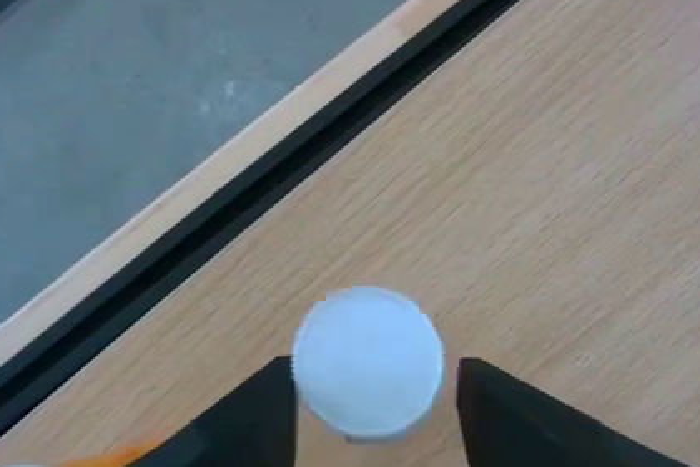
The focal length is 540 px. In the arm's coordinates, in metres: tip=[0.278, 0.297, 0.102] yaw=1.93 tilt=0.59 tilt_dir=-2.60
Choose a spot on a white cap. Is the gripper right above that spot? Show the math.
White cap: at (368, 348)
Where the gripper would land: (380, 379)
Offset right in the picture ≈ -0.002 m
Offset up in the picture ≈ 0.004 m
Picture right, in the arm's axes = (cos(yaw), sin(yaw)) = (cos(1.93), sin(1.93)) = (-0.352, 0.936)
Picture up, in the arm's axes = (-sin(yaw), cos(yaw)) = (-0.936, -0.352)
Move = offset right * picture right + offset up * picture up = -0.002 * (-0.352, 0.936) + 0.004 * (-0.936, -0.352) = (-0.003, -0.003) m
Goal = tip + move = (0.278, 0.297) + (-0.003, -0.003) = (0.275, 0.294) m
Distance to move = sqrt((-0.003)^2 + (-0.003)^2) = 0.004 m
Lined up (within 0.02 m)? 0.004 < 0.02, so yes
